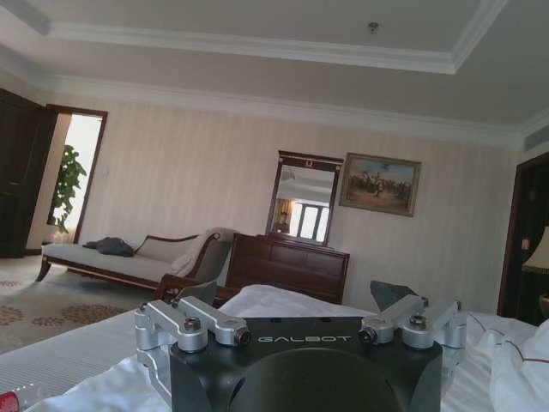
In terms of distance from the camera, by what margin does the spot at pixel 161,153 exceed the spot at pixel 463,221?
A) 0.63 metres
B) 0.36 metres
A
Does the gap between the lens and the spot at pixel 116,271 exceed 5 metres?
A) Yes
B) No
B
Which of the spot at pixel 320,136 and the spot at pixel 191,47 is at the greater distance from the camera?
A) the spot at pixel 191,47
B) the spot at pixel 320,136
B
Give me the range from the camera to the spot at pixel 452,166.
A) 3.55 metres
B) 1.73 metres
A
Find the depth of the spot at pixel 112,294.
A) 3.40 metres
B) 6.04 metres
A
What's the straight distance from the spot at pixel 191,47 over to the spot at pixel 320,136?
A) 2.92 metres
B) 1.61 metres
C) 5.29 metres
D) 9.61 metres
B
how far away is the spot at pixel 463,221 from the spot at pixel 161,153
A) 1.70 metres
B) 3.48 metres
B
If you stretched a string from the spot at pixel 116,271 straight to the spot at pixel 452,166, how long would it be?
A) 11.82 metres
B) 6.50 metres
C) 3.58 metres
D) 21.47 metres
C
